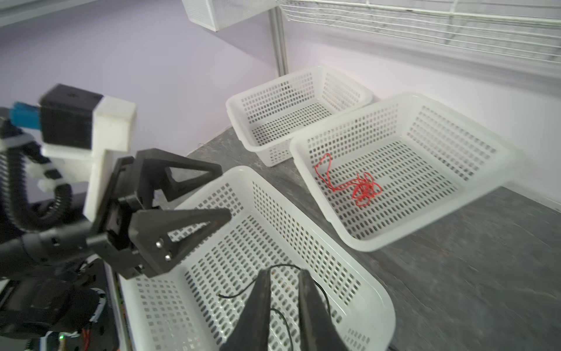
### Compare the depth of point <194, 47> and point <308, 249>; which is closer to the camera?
Point <308, 249>.

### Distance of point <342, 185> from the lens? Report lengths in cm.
46.1 centimetres.

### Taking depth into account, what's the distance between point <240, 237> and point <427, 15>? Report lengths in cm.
45.9 centimetres.

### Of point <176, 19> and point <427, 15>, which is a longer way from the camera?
Point <176, 19>.

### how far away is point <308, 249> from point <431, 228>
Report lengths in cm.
24.7 centimetres.

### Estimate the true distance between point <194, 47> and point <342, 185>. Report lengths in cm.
54.6 centimetres.

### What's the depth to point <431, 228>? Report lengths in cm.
37.9 centimetres.

